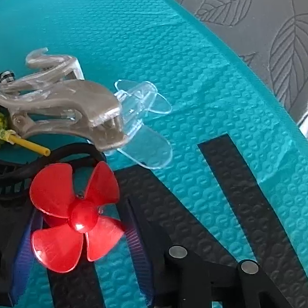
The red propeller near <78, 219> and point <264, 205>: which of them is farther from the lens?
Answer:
point <264, 205>
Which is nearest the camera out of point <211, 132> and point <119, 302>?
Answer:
point <119, 302>
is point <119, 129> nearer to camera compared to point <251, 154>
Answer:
yep
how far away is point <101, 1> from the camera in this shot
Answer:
26.8 centimetres
